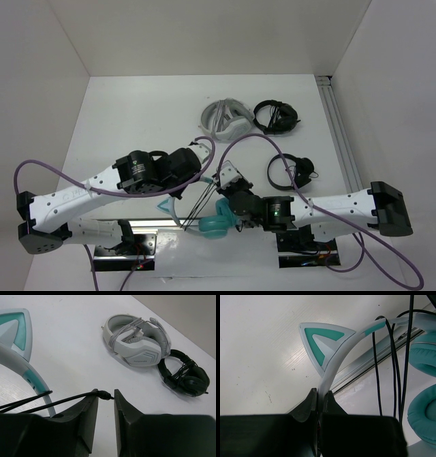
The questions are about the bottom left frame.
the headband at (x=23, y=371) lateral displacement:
6 cm left.
